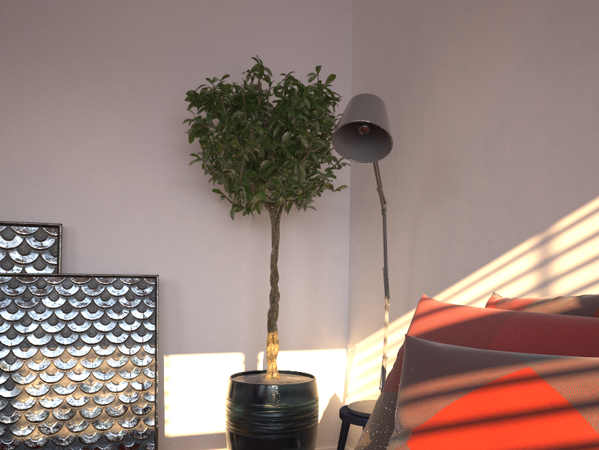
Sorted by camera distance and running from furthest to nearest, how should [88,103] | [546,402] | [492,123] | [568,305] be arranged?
[88,103] > [492,123] > [568,305] > [546,402]

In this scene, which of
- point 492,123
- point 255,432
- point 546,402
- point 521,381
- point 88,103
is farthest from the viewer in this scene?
point 88,103

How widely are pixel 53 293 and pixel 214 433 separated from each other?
107cm

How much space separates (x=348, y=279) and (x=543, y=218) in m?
1.52

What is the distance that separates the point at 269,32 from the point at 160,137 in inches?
32.8

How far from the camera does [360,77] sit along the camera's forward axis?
11.0ft

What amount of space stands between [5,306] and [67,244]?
1.35ft

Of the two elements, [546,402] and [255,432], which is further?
[255,432]

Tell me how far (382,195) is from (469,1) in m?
0.85

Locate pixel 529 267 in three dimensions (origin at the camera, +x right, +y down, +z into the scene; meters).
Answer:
(0.78, 0.15, 2.03)

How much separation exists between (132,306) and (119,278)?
0.14 m

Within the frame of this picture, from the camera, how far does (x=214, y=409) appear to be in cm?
304

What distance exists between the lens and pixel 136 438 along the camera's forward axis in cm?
266

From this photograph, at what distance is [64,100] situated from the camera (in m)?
2.90

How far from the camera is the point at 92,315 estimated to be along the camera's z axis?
270cm

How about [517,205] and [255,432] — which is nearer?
[517,205]

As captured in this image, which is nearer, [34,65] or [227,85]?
[227,85]

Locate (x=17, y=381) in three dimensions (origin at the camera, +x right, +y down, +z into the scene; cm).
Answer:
(-120, 67, 254)

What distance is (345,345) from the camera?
10.9 feet

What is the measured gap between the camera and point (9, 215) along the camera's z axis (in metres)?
2.78

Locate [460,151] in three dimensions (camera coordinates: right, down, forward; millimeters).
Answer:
(651, -295, 2438)

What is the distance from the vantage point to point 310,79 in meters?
2.71

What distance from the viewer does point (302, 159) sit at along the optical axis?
2.75 m
